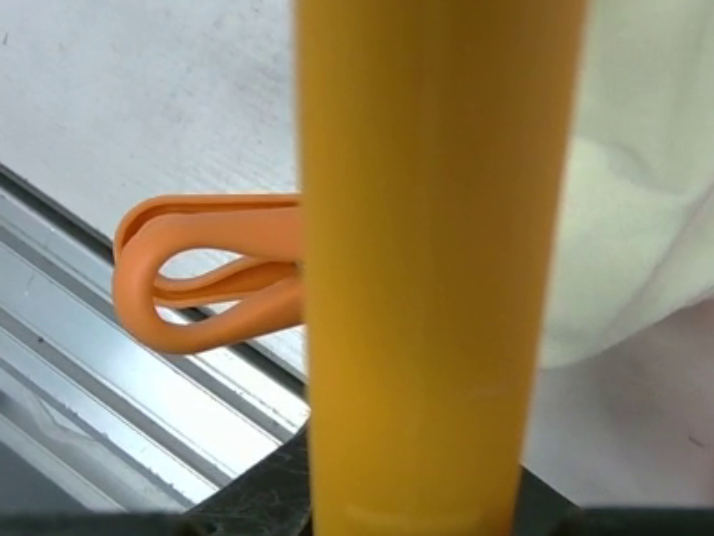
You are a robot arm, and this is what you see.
Question: distance camera point [158, 59]
(in m) Number only.
Answer: 0.265

Question: Which is closer: point [79, 266], point [555, 380]?
Answer: point [555, 380]

Question: How far off is point [79, 266] from point [555, 380] (m)? Number only.
Answer: 0.181

Question: I want to know how far point [169, 193] is from point [158, 59]. (in m) Number only.
Answer: 0.048

Question: Guess how far point [169, 193] is from the lens. (in m) Number only.
Answer: 0.269

Question: What depth would a depth sensor at the camera report for point [289, 351] (m)? Number only.
Answer: 0.253

Question: Report the depth value at point [84, 171]. (in m) Number only.
Answer: 0.275

